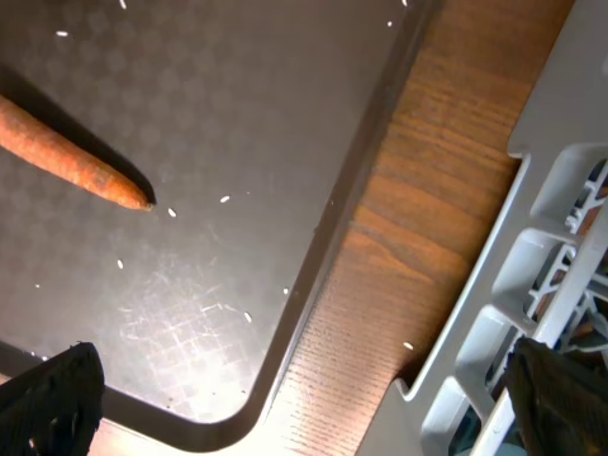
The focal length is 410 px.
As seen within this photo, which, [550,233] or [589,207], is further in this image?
[589,207]

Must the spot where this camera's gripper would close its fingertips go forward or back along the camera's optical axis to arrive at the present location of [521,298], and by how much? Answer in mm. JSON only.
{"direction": "forward", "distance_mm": 97}

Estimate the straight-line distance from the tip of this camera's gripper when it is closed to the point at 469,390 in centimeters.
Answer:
12.8

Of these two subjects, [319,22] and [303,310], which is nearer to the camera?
[319,22]

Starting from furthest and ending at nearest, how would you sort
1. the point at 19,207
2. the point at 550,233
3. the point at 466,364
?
the point at 19,207
the point at 466,364
the point at 550,233

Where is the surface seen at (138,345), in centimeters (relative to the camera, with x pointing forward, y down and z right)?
(27.3, 7.9, -11.1)

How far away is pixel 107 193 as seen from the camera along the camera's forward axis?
0.247m

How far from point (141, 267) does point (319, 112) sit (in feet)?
0.494

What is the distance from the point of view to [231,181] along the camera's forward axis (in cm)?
25.3

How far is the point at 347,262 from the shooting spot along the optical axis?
25.8 cm

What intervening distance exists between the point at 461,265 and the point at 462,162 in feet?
0.205

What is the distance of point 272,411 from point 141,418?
9.0cm

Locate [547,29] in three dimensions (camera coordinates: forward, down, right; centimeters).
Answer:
(23.3, -11.3, 13.8)

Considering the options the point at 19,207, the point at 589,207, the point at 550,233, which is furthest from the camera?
the point at 19,207

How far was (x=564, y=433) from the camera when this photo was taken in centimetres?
7.2

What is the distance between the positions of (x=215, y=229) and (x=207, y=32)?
119mm

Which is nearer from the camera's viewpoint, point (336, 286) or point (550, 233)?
point (550, 233)

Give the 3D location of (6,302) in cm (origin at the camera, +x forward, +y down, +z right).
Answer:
(27.6, 5.1, -20.4)

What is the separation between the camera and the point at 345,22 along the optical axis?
0.236 meters

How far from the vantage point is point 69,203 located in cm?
26.3

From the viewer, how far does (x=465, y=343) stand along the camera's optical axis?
0.201m

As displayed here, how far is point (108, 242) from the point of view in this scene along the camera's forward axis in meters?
0.264

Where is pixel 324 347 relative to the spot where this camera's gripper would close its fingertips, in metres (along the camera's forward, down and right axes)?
(0.172, 0.043, 0.015)

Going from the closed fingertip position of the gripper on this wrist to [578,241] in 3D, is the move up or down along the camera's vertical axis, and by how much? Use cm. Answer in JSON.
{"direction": "up", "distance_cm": 2.9}

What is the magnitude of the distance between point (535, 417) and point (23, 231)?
30.0 cm

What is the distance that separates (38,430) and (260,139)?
0.197 m

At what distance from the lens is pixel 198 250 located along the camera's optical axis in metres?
0.261
